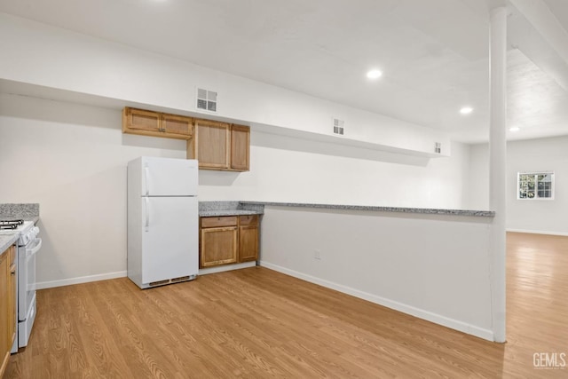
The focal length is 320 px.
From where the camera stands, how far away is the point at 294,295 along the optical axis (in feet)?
12.0

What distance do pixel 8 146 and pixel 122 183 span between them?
1.24 metres

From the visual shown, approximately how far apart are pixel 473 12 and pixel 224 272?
13.6ft

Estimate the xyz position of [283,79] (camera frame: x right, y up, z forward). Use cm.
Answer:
(-1, 168, 491)

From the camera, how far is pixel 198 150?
15.1 feet

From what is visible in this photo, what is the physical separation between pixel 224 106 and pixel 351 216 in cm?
243

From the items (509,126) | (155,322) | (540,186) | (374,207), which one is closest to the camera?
(155,322)

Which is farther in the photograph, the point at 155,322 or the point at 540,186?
the point at 540,186

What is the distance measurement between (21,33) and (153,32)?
1.26 metres

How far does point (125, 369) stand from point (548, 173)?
11137mm

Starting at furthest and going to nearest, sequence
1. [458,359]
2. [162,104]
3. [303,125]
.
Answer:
[303,125]
[162,104]
[458,359]

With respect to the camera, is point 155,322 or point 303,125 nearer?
point 155,322

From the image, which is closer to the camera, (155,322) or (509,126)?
(155,322)

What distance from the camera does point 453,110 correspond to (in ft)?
21.4

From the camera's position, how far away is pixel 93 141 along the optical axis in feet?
13.5

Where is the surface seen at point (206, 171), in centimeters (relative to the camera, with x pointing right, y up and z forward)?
(-121, 28, 504)

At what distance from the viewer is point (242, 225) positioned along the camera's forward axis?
15.9ft

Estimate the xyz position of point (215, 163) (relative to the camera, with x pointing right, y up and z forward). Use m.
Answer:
(-1.01, 0.38, 4.76)

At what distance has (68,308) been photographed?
10.4 ft

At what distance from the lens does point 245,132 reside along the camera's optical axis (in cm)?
514

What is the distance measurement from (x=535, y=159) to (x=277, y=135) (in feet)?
26.8

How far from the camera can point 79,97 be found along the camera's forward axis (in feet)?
12.3

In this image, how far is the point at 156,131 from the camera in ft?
14.1
